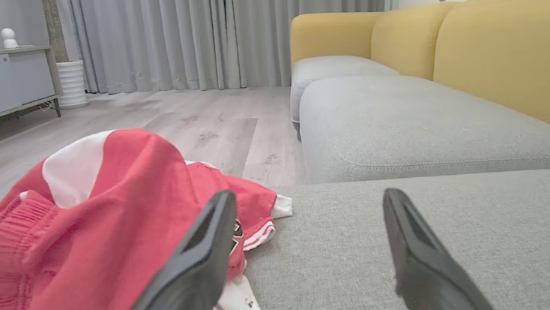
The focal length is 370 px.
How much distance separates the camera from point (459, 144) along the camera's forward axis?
0.677 m

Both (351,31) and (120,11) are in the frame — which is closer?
(351,31)

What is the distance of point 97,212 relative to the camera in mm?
186

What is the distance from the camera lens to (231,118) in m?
2.501

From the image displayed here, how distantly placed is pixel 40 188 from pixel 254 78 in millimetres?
3627

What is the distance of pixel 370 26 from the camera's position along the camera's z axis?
8.896ft

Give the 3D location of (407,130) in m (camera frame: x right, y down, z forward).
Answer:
(0.275, -0.052, 0.744)

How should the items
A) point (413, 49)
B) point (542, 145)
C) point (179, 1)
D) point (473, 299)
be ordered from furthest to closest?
point (179, 1)
point (413, 49)
point (542, 145)
point (473, 299)

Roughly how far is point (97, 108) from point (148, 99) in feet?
1.475

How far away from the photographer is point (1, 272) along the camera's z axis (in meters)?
0.191

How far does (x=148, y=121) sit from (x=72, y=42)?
1762 millimetres

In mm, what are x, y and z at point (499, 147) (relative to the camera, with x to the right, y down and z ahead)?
(427, -15, 661)

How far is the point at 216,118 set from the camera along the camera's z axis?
2566 mm

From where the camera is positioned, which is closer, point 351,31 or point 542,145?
point 542,145

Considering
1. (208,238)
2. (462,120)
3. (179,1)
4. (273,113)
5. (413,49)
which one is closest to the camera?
(208,238)

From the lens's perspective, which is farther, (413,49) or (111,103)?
(111,103)

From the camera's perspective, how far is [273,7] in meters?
3.580

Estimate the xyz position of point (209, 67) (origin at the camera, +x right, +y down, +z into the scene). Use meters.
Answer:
(-0.643, -0.872, 3.760)

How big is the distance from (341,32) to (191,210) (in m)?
2.751

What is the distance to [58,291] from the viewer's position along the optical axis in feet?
0.566

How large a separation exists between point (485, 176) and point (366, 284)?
30.5 cm

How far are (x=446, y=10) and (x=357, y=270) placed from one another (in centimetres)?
164.9

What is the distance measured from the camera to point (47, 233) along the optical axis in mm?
182
